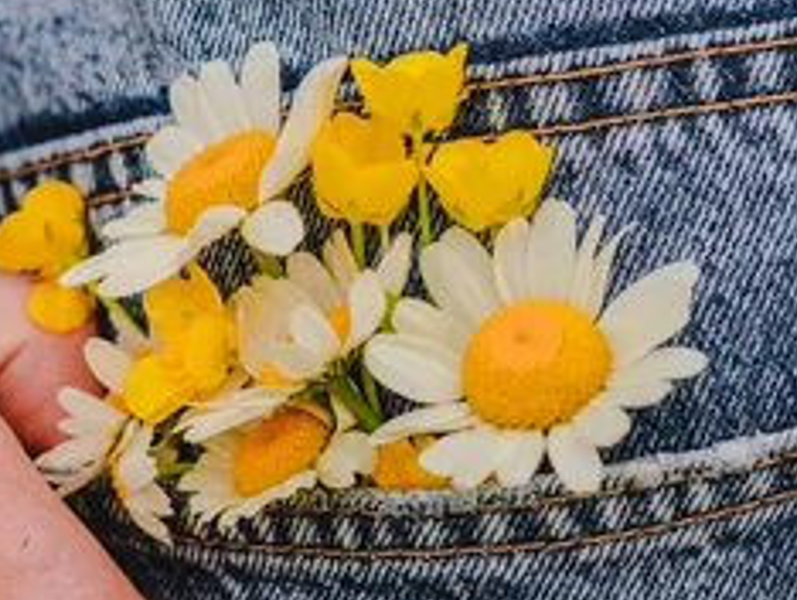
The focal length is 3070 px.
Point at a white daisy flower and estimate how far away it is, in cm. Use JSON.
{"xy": [529, 352], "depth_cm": 39.9}
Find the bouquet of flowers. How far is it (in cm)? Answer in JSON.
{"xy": [342, 315], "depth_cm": 41.2}
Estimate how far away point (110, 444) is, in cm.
42.5
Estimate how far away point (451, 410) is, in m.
0.403
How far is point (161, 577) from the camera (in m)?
0.437
